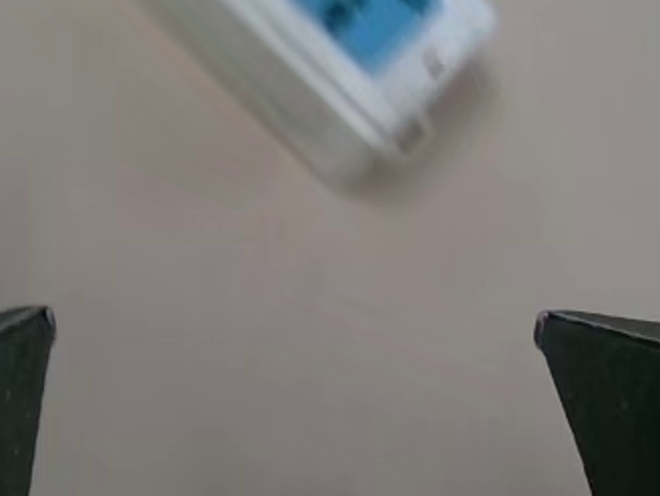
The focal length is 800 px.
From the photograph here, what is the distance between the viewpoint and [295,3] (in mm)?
193

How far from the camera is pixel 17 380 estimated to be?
0.085 meters

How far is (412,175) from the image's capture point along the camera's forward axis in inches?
8.95

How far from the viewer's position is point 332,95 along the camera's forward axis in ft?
0.645

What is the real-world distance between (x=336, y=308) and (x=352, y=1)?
77 millimetres

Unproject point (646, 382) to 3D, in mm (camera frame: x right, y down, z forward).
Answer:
(31, 13, 83)

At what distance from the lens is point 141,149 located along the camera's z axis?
0.659 feet

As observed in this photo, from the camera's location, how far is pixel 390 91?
0.650 ft

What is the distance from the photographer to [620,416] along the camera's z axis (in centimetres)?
8.8

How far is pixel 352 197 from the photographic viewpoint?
0.219 m

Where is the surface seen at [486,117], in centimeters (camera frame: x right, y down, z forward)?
(4.5, -3.8, 24.0)

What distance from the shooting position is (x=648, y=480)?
83 mm

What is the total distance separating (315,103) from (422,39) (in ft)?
0.102

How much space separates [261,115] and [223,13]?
0.101ft

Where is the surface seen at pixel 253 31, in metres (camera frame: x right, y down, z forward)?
(-0.019, -0.053, 0.194)
